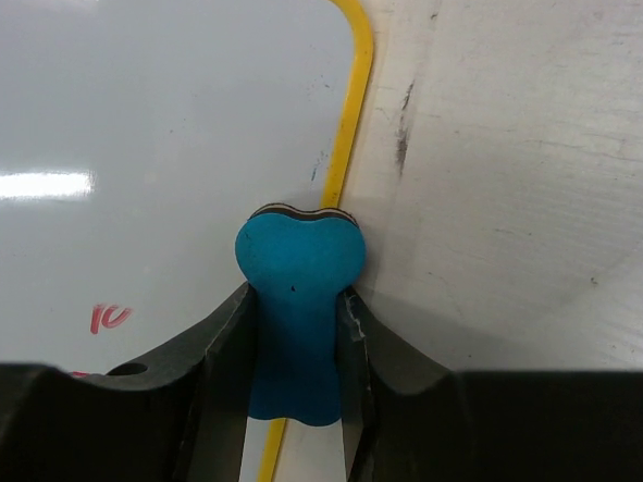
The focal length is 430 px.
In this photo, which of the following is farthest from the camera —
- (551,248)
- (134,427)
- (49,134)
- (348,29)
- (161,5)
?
(49,134)

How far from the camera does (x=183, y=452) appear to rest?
0.195ft

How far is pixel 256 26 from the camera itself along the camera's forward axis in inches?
6.28

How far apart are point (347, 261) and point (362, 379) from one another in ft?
0.193

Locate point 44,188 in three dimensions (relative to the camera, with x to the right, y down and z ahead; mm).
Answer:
(-174, -33, 263)

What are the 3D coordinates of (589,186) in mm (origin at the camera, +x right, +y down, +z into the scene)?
(67, -14, 106)

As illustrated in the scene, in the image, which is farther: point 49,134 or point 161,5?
point 49,134

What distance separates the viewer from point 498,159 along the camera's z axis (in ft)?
0.385

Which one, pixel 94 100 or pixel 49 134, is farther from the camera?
pixel 49 134

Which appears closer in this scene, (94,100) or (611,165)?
(611,165)

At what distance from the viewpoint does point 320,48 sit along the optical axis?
0.477ft

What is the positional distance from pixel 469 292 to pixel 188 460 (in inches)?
3.53

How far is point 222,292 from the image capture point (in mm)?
182

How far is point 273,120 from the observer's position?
0.521ft

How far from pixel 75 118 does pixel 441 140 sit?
208 millimetres

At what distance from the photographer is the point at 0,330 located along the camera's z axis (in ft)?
1.051

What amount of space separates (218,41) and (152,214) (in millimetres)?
85

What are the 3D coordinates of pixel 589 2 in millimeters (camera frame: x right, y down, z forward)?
(65, -58, 103)

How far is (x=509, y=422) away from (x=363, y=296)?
112 millimetres

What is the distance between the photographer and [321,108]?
0.482ft

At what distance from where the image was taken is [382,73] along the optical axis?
0.134m

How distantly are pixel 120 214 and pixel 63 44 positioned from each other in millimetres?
105

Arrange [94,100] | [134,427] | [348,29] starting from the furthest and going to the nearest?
[94,100] > [348,29] > [134,427]
